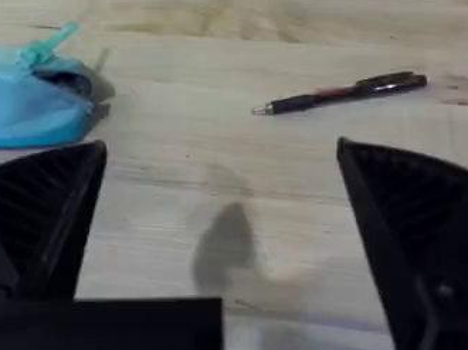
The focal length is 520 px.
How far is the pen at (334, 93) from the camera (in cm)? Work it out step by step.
True span ≈ 14.2 cm
Opposite edges: (253, 108), (425, 78)
Span in the image = √((425 - 253)² + (108 - 78)²) = 175 px
Distance from the camera = focal length × true span / span in the image = 520 × 14.2 / 175 = 42.2 cm
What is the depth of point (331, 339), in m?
0.38
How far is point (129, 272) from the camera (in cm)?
40.9
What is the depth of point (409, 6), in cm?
45.2
